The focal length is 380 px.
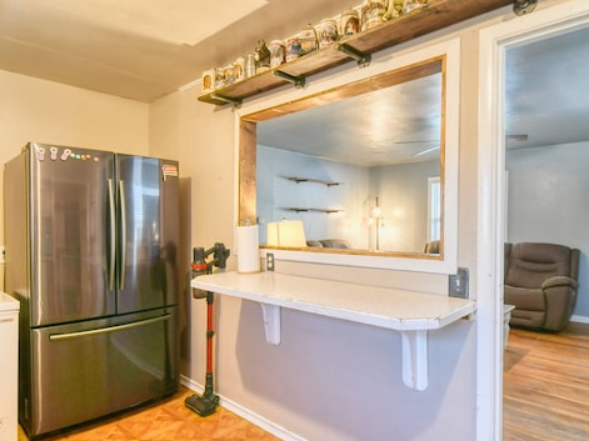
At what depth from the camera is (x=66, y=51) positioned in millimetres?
2519

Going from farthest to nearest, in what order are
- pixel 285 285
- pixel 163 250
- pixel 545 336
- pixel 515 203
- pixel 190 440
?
pixel 515 203 → pixel 545 336 → pixel 163 250 → pixel 190 440 → pixel 285 285

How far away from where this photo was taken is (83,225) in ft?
7.80

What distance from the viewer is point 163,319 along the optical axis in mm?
2735

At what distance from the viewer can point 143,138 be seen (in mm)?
3564

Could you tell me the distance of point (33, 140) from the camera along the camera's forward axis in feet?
9.84

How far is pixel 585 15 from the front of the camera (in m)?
1.22

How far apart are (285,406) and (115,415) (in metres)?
1.19

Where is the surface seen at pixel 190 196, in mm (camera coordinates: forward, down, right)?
(3039, -187, -805)

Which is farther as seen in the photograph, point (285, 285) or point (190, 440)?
point (190, 440)

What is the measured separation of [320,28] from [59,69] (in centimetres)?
204

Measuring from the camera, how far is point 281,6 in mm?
1885

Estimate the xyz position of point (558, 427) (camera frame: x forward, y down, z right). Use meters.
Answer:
(2.33, 1.34, 1.70)

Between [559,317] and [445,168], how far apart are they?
3991mm

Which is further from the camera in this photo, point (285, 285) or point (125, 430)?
point (125, 430)

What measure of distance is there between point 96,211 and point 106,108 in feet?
4.41

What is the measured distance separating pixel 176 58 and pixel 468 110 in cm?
192

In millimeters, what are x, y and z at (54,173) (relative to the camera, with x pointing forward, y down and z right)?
(2292, -275, -1379)

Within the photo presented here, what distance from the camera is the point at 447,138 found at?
1547 mm

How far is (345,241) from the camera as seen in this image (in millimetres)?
5805

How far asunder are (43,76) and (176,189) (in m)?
1.35

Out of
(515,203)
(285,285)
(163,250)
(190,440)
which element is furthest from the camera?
(515,203)

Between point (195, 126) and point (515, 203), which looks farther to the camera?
point (515, 203)
